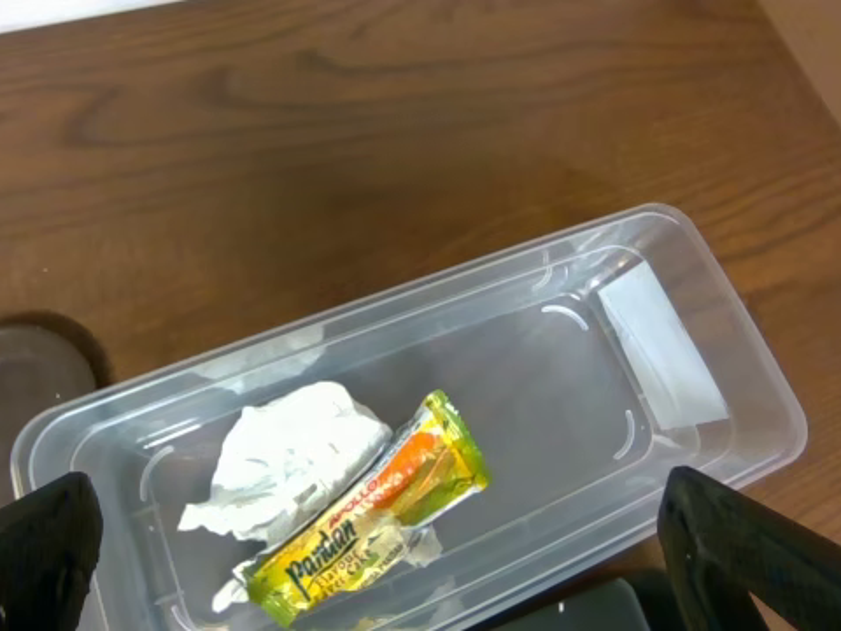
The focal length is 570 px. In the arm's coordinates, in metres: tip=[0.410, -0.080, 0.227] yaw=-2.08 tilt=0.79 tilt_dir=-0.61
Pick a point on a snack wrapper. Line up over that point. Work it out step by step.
Snack wrapper: pixel (365, 516)
Spot straight below the gripper: (329, 522)
Offset right in the image ≈ 0.018 m
Offset up in the image ≈ 0.003 m
Image right, in the arm's axes = (cos(yaw), sin(yaw)) = (cos(-2.08), sin(-2.08)) = (-0.487, -0.873)
Image up, in the arm's axes = (-sin(yaw), cos(yaw)) = (0.873, -0.487)
Move = offset right · image right + offset up · image up = 0.018 · (-0.487, -0.873) + 0.003 · (0.873, -0.487) = (-0.006, -0.017) m
Goal = tip + move = (0.410, -0.080) + (-0.006, -0.017) = (0.404, -0.097) m
Length of the move = √((-0.006)² + (-0.017)²) = 0.018 m
Lined up before moving (within 0.02 m)? 0.018 < 0.02, so yes
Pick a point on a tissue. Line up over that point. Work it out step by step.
Tissue: pixel (288, 458)
Spot straight below the gripper: (329, 522)
Offset right in the image ≈ -0.022 m
Offset up in the image ≈ 0.030 m
Image right, in the arm's axes = (cos(yaw), sin(yaw)) = (cos(-2.08), sin(-2.08)) = (-0.487, -0.873)
Image up, in the arm's axes = (-sin(yaw), cos(yaw)) = (0.873, -0.487)
Move = offset right · image right + offset up · image up = -0.022 · (-0.487, -0.873) + 0.030 · (0.873, -0.487) = (0.037, 0.005) m
Goal = tip + move = (0.410, -0.080) + (0.037, 0.005) = (0.447, -0.075) m
Length of the move = √(0.037² + 0.005²) = 0.037 m
Lined up before moving (within 0.02 m)? 0.037 ≥ 0.02, so no
